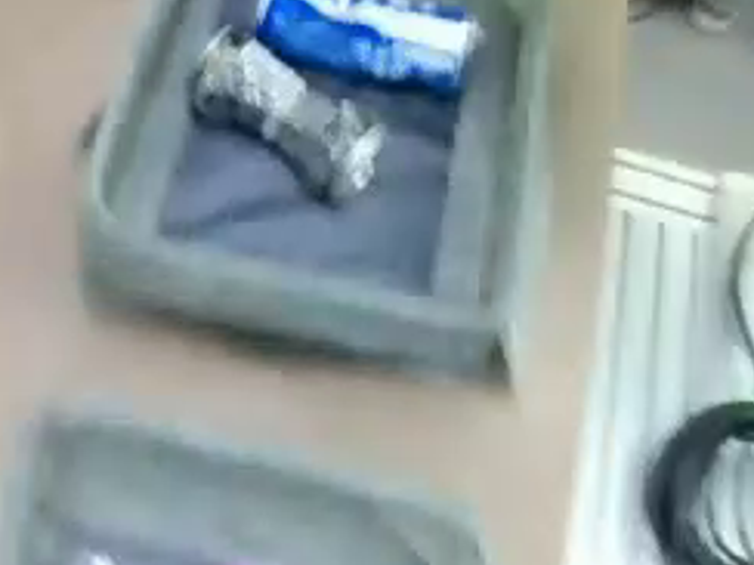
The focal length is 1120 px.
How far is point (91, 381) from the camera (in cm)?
57.4
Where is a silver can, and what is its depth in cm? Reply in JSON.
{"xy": [288, 112], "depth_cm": 62.4}
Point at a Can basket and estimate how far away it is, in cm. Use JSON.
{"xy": [474, 168], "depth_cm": 67.3}
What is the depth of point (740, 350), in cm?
82.0
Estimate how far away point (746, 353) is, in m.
0.816
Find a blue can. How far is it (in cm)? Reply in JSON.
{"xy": [366, 32], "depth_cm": 64.9}
